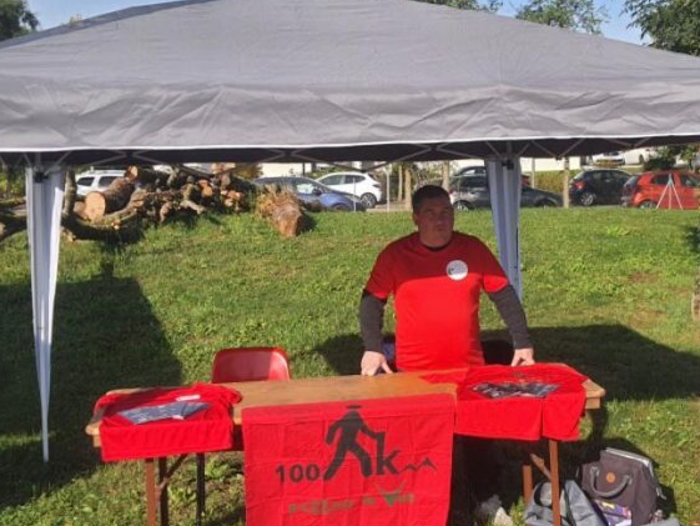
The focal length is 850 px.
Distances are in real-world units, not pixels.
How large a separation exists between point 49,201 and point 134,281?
578 centimetres

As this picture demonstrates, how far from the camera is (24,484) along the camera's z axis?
16.1 ft

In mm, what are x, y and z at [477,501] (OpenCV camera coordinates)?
(620, 1155, 4113)

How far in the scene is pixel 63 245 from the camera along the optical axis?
12.4 metres

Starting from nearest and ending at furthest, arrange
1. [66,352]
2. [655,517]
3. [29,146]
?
[29,146] → [655,517] → [66,352]

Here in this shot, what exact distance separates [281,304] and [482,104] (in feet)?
21.4

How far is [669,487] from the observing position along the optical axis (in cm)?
434

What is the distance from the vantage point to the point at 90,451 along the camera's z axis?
5384mm

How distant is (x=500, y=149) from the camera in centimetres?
548

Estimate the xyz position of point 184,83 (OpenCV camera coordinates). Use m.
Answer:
(-0.61, -0.67, 3.22)

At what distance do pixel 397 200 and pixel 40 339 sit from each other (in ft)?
68.8

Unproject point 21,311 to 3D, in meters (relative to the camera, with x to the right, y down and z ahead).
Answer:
(-3.44, 0.51, 9.46)

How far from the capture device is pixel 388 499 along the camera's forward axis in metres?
3.51

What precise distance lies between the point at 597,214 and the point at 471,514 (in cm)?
1246

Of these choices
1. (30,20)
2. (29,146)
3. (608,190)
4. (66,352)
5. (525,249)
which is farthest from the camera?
(30,20)

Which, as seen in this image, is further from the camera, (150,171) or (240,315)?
(150,171)

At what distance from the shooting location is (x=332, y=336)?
8.01 m

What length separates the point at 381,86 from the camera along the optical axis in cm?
325

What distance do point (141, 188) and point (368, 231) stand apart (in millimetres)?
3810

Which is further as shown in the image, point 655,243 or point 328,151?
point 655,243

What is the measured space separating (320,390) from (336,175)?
23.8 metres

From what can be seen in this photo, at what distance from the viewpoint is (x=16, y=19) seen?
4926 cm

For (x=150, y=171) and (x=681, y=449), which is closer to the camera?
(x=681, y=449)
